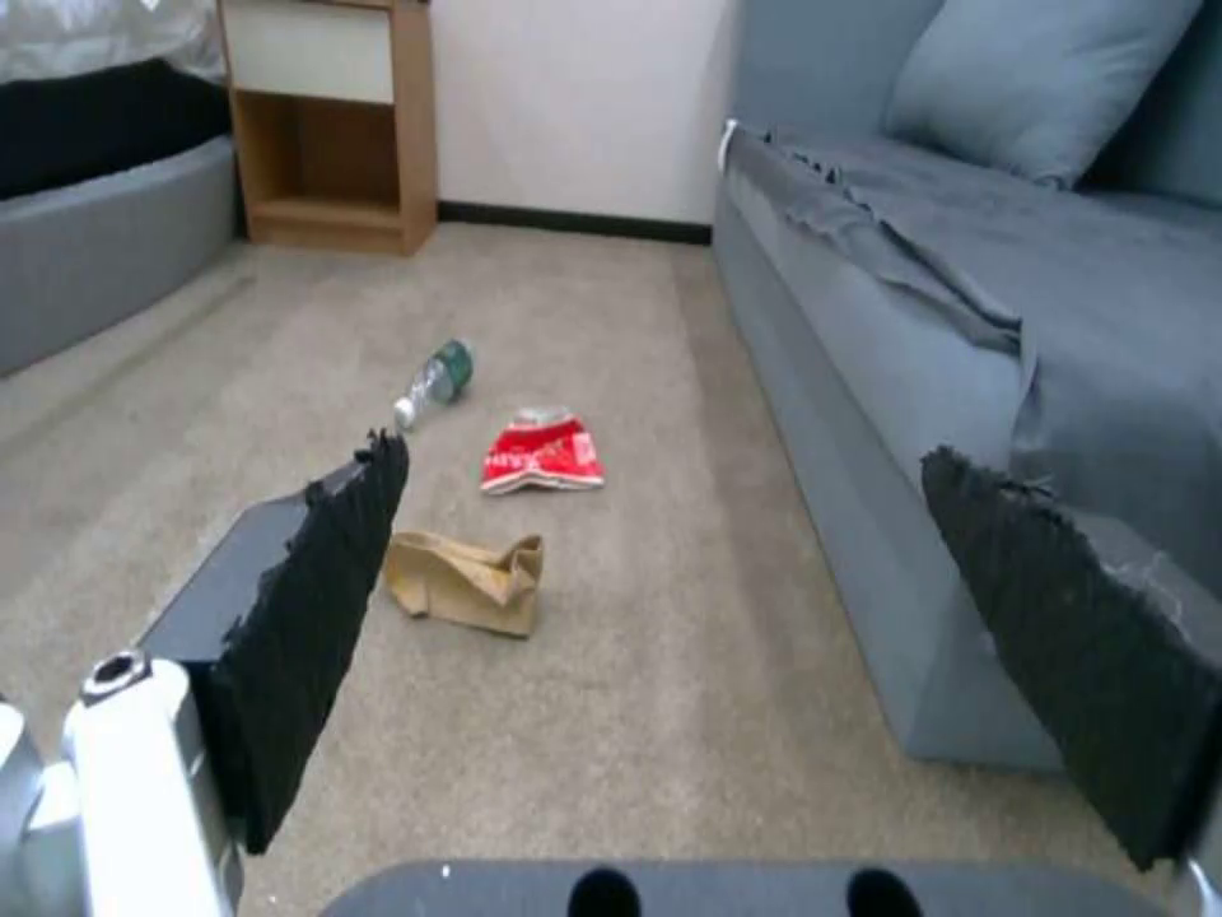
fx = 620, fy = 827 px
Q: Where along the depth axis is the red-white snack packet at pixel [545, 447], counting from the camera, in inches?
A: approx. 34.5 in
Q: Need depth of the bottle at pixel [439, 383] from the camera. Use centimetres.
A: approx. 97.8 cm
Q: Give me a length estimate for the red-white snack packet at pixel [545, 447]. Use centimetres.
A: approx. 14.9 cm
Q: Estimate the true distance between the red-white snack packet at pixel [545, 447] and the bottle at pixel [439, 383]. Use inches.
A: approx. 8.6 in
